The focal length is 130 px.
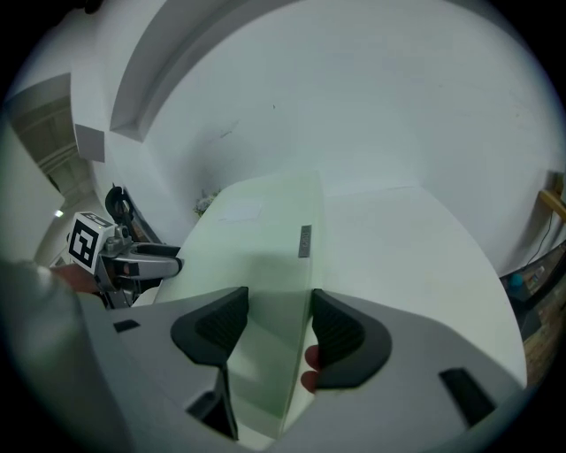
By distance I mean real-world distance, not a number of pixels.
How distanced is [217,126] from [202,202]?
0.268 metres

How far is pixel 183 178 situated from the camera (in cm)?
52.1

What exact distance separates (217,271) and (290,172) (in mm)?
336

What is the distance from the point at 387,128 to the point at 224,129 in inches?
18.07

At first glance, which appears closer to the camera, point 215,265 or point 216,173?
point 215,265

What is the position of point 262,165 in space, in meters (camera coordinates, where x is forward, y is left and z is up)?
(0.390, 0.066, 0.181)

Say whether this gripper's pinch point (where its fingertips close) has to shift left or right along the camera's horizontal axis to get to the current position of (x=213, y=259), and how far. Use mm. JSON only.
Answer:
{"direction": "left", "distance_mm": 69}

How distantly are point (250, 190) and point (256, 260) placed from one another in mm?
120

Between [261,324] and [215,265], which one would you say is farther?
[215,265]

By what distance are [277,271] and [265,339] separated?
0.054 meters

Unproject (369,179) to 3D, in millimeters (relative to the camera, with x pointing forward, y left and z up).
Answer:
(319, -235, 121)

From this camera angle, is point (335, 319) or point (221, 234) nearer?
point (335, 319)

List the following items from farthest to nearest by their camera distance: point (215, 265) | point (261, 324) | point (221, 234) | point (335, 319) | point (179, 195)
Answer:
point (179, 195) > point (221, 234) > point (215, 265) > point (261, 324) > point (335, 319)

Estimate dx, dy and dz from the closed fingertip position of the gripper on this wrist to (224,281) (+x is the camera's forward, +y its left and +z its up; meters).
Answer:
(0.009, 0.050, -0.003)

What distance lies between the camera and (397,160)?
0.870 ft

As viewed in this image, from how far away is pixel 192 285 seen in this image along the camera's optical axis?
0.398 feet

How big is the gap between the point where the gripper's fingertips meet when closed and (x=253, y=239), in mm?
50

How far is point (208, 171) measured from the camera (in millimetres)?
459

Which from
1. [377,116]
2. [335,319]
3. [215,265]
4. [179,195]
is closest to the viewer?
[335,319]

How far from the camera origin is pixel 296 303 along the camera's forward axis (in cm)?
9.1

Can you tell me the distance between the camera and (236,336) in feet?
0.239

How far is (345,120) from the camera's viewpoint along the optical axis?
0.845 ft

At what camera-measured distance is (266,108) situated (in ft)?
0.943

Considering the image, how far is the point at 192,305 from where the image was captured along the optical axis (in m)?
0.057

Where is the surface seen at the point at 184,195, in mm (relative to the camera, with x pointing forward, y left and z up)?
(592, 514, 142)

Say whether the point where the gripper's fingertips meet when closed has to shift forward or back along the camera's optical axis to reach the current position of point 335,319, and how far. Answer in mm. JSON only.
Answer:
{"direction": "back", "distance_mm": 45}

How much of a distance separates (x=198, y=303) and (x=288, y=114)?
1.307ft
